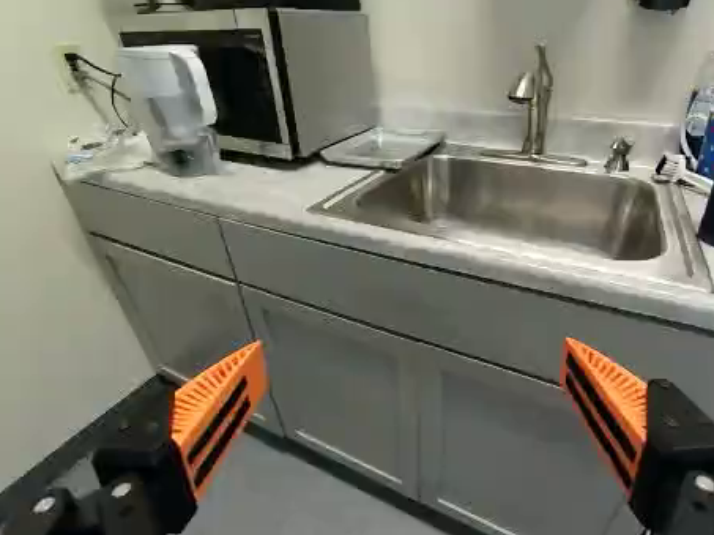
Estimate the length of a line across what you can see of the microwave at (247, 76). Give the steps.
Real size: about 28.1 cm
Endpoints: (247, 8), (247, 152)
Size in the image = 152 - 8 = 144 px
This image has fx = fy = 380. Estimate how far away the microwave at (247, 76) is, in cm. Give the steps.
Distance = focal length * real size / size in the image = 380 * 28.1 / 144 = 74.2 cm
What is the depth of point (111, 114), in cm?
98.1
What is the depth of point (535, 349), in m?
0.582
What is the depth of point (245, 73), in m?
0.764
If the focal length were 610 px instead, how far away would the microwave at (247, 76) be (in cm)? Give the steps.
Distance = focal length * real size / size in the image = 610 * 28.1 / 144 = 119.0 cm
